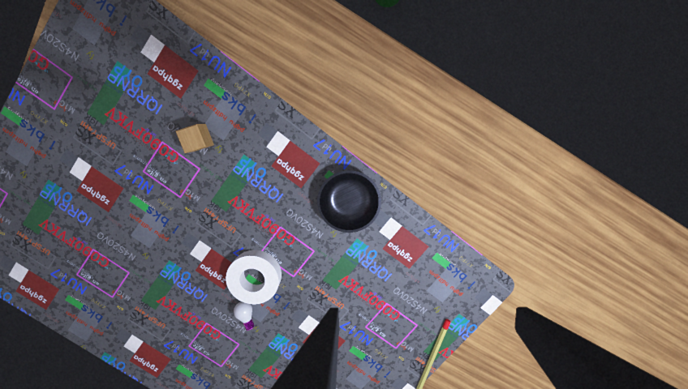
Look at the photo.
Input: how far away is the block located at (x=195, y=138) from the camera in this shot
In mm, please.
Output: Close to 363 mm.
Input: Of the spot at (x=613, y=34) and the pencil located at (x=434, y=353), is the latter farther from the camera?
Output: nope
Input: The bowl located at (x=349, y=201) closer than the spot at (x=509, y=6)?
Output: yep
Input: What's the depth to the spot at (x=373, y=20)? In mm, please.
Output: About 1033 mm.
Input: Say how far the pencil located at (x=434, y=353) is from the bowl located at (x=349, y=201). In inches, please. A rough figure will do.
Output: About 9 in.
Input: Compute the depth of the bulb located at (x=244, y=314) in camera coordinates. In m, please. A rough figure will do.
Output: Approximately 0.41 m.
